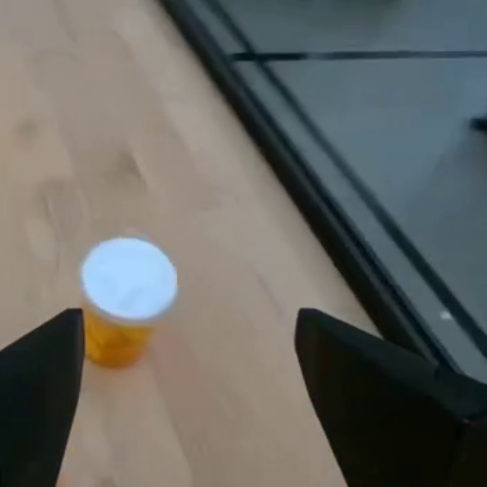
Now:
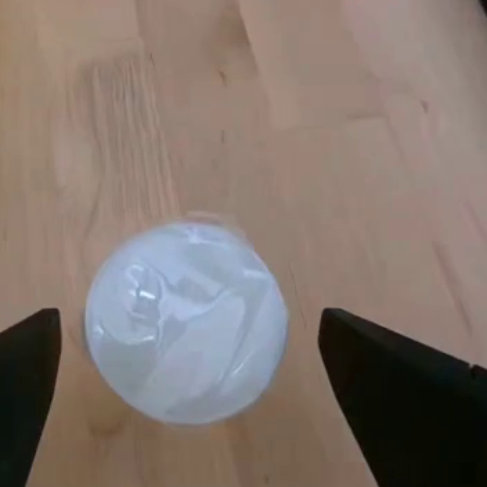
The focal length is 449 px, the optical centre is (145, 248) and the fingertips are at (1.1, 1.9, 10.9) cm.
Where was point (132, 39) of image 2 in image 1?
[67, 168]
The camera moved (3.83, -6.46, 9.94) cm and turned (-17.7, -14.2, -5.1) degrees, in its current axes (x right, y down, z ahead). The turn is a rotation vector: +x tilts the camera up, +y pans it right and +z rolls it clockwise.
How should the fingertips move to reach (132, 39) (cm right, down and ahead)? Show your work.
Same point in image 1: (67, 168)
Lens distortion: small
Corrected for the turn = (67, 168) rotated by (17.7, 14.2, 5.1) degrees = (192, 10)
Disparity in x = 192 - 132 = 60 px
Pixels from centre = 192 - 145 = 47 px
Depth = (focal length × move right - pixels from centre × move ahead) / disparity = (449 × 3.83 - 47 × 9.94) / 60 = (1719.67 - 467.18) / 60 = 1252.49 / 60 = 20.9 cm
Right of the camera = (x - centre x) × depth / focal length = (132 - 145) × 20.9 / 449 = -0.6 cm
Down from the camera = (y - centre y) × depth / focal length = (39 - 248) × 20.9 / 449 = -9.7 cm
Offset = (right, down, depth) - fingertips = (-0.6, -9.7, 20.9) - (1.1, 1.9, 10.9) = (-1.7, -11.6, 10.0) cm
Between the fingers? no
